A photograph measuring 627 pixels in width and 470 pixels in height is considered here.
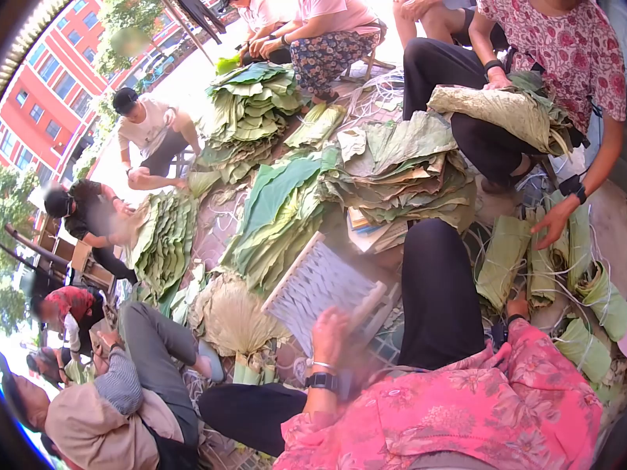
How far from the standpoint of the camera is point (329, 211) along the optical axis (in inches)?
29.67

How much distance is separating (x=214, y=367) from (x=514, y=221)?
1.176 metres

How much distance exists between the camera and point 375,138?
26.21 inches

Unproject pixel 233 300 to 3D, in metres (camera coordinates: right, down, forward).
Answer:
(-0.313, 0.252, 0.876)

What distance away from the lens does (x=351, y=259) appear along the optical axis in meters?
0.780

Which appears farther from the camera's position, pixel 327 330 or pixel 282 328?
pixel 282 328

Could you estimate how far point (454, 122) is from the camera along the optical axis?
1.347 ft

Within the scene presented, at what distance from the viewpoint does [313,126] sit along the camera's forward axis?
109.5 centimetres

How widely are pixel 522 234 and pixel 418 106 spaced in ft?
1.772

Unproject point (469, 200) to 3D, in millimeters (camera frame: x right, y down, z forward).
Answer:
(413, -90, 539)

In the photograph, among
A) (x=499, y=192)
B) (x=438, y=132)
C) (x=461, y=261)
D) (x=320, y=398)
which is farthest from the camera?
(x=499, y=192)

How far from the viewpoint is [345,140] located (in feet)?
2.144

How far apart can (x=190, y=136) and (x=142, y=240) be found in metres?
0.735

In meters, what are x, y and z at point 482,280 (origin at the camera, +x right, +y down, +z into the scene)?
(0.475, 0.135, 0.554)

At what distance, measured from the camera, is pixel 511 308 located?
0.450 metres

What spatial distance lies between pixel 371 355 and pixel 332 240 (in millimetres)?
387

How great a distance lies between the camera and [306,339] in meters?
0.580

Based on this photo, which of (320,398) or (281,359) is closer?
(320,398)

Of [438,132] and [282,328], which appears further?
[282,328]

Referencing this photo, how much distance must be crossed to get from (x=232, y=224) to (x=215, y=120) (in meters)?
0.571

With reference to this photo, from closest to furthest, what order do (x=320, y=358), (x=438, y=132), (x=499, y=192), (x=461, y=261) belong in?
(x=461, y=261) → (x=320, y=358) → (x=438, y=132) → (x=499, y=192)

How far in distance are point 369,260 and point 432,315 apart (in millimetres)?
430

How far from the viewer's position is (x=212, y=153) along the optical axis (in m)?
1.179
